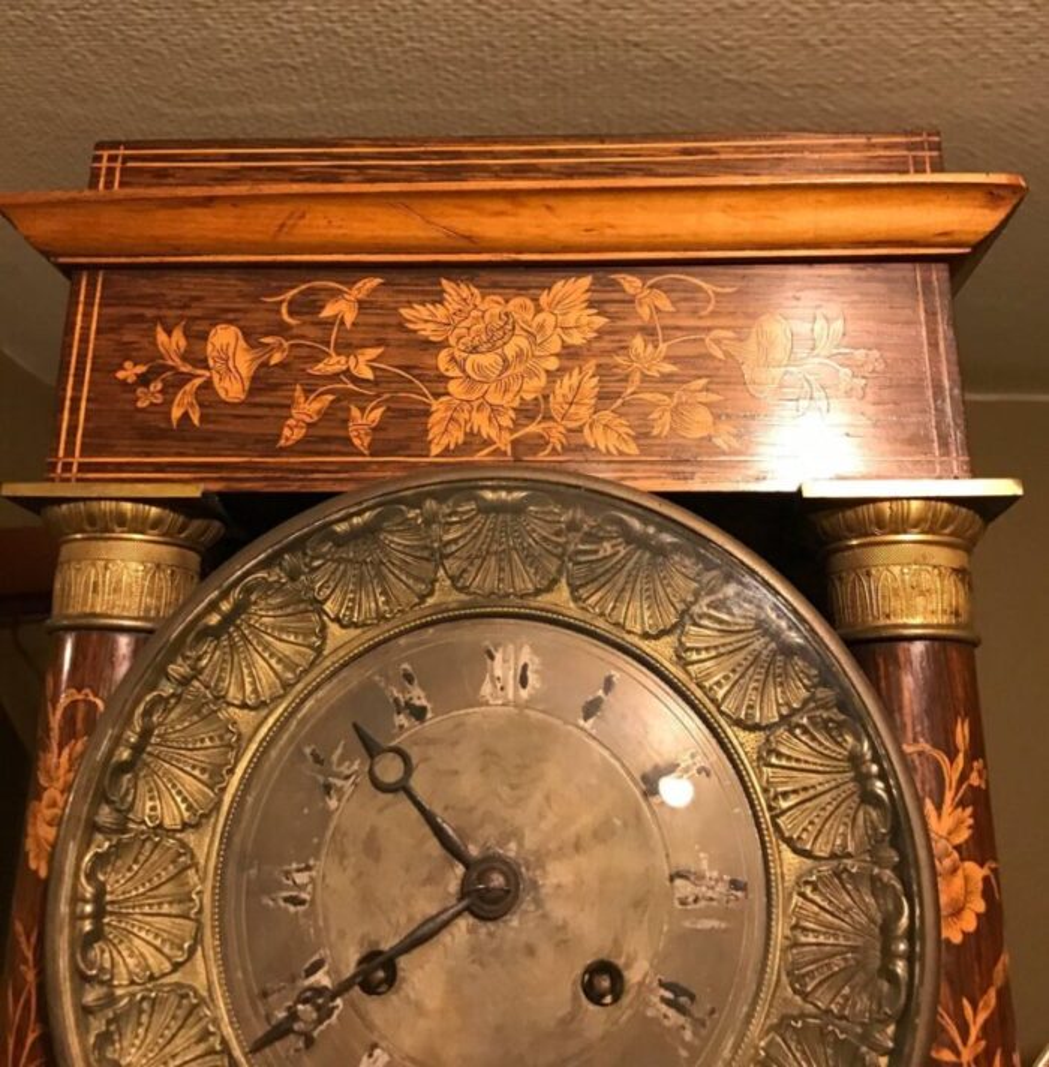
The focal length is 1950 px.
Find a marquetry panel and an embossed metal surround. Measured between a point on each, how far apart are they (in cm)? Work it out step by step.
Marquetry panel: at (508, 376), depth ~ 38.6 cm
Embossed metal surround: at (504, 573), depth ~ 37.3 cm
Offset across the image ~ 3.9 cm
Depth offset = 38.6 - 37.3 = 1.3 cm
Distance = sqrt(offset across the image**2 + depth offset**2) = sqrt(3.9**2 + 1.3**2) = 4.1 cm
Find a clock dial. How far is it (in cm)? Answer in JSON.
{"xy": [520, 806], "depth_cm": 36.3}
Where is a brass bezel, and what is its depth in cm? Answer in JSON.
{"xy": [646, 645], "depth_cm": 36.8}
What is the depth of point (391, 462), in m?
0.38
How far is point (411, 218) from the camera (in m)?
0.39
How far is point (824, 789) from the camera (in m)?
0.36
